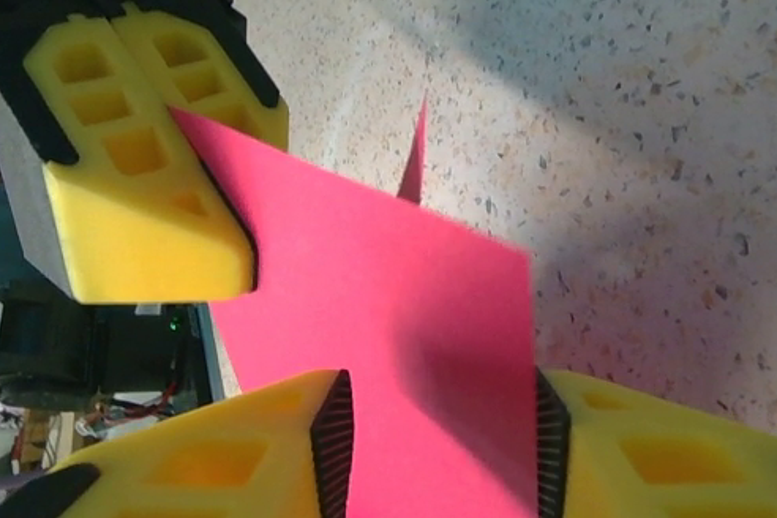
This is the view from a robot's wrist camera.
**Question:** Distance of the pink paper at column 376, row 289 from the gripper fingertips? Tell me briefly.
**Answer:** The pink paper at column 376, row 289 sits 1.9 cm from the gripper's fingertips.

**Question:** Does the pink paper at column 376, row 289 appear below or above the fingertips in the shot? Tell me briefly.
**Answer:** The pink paper at column 376, row 289 appears above the fingertips in the shot.

